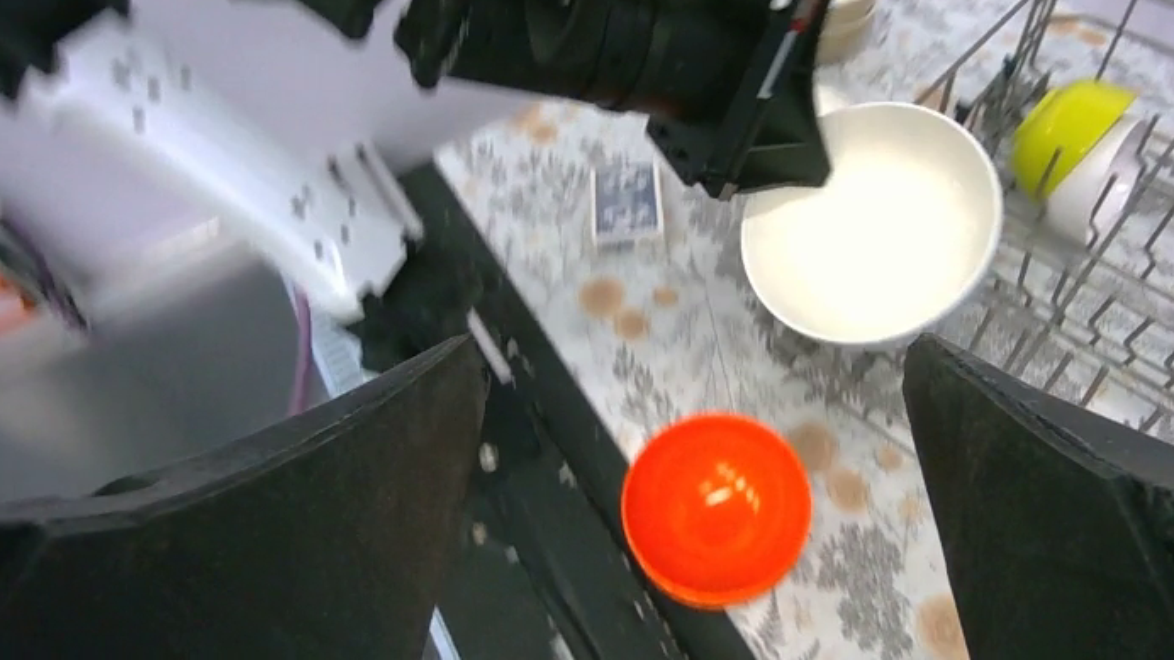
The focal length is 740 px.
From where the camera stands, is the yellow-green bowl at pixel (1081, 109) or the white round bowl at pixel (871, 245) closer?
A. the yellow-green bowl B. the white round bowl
B
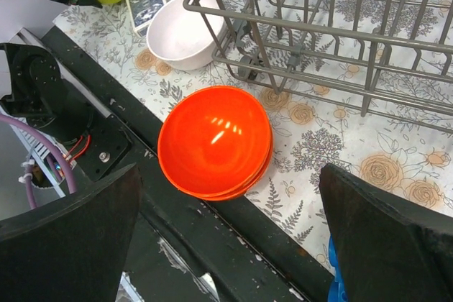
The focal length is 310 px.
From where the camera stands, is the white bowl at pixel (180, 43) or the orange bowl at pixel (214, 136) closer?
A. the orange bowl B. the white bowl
A
